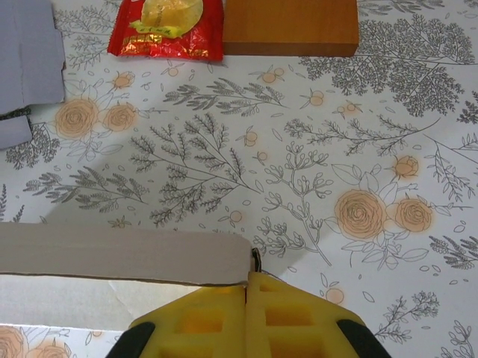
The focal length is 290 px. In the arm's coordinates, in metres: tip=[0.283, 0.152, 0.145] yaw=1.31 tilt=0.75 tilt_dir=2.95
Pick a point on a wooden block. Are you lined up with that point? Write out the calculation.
Wooden block: pixel (290, 26)
Going straight down, the gripper lands at: (255, 280)
Offset right in the image ~ 0.039 m
Offset up in the image ~ 0.214 m
Image right, in the arm's axes = (cos(yaw), sin(yaw)) = (cos(1.31), sin(1.31)) = (0.258, 0.966)
Image up, in the arm's axes = (-sin(yaw), cos(yaw)) = (-0.966, 0.258)
Move = offset right * image right + offset up * image up = 0.039 * (0.258, 0.966) + 0.214 * (-0.966, 0.258) = (-0.197, 0.093) m
Target = tip + move = (0.283, 0.152) + (-0.197, 0.093) = (0.086, 0.245) m
Distance to move = sqrt((-0.197)**2 + 0.093**2) = 0.218 m
Lined up (within 0.02 m)? 0.218 >= 0.02, so no
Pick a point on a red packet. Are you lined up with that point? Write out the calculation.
Red packet: pixel (167, 28)
Going straight down, the gripper lands at: (255, 280)
Offset right in the image ~ -0.073 m
Offset up in the image ~ 0.221 m
Image right, in the arm's axes = (cos(yaw), sin(yaw)) = (cos(1.31), sin(1.31)) = (0.258, 0.966)
Image up, in the arm's axes = (-sin(yaw), cos(yaw)) = (-0.966, 0.258)
Move = offset right * image right + offset up * image up = -0.073 * (0.258, 0.966) + 0.221 * (-0.966, 0.258) = (-0.232, -0.013) m
Target = tip + move = (0.283, 0.152) + (-0.232, -0.013) = (0.051, 0.139) m
Distance to move = sqrt((-0.232)**2 + (-0.013)**2) = 0.232 m
Lined up (within 0.02 m)? 0.232 >= 0.02, so no
